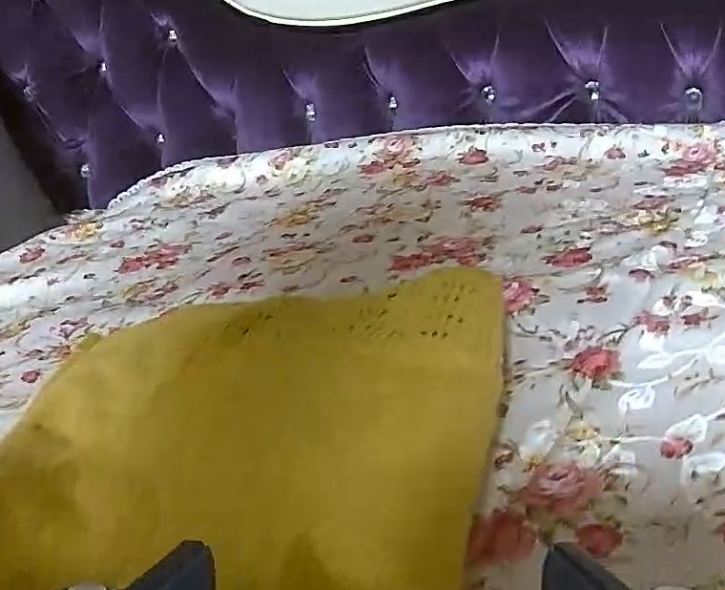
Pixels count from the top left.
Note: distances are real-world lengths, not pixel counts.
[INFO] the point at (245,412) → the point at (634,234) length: 246 mm
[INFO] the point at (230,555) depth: 216 mm
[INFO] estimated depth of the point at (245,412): 268 mm
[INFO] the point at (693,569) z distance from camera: 187 mm
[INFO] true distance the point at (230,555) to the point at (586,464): 129 mm
